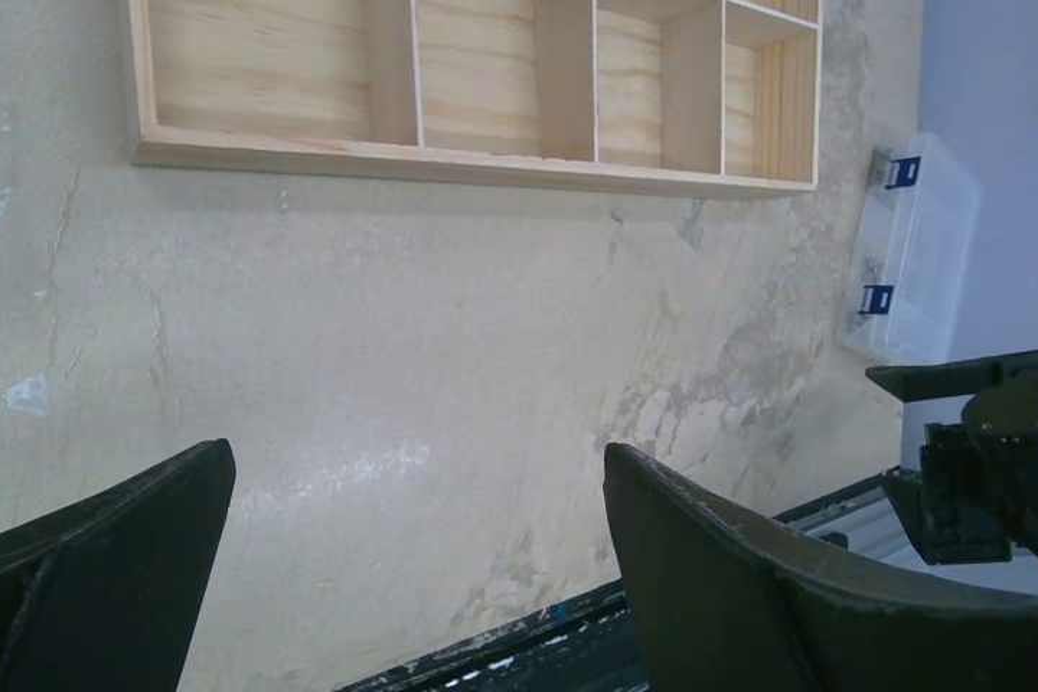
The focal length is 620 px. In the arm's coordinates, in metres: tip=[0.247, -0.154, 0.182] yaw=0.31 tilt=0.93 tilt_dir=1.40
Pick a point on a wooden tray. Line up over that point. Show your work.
Wooden tray: pixel (648, 97)
Where the gripper would land: (239, 383)
Gap right in the image ≈ 0.265 m
Gap up in the image ≈ 0.180 m
Image right, in the arm's axes = (cos(yaw), sin(yaw)) = (cos(0.31), sin(0.31)) = (0.952, 0.305)
Image up, in the arm's axes = (-sin(yaw), cos(yaw)) = (-0.305, 0.952)
Move = gap right · image right + gap up · image up = 0.265 · (0.952, 0.305) + 0.180 · (-0.305, 0.952) = (0.197, 0.252) m
Target = tip + move = (0.247, -0.154) + (0.197, 0.252) = (0.444, 0.098) m
Distance to move = √(0.197² + 0.252²) = 0.320 m
Lined up already (within 0.02 m)? 0.320 ≥ 0.02, so no
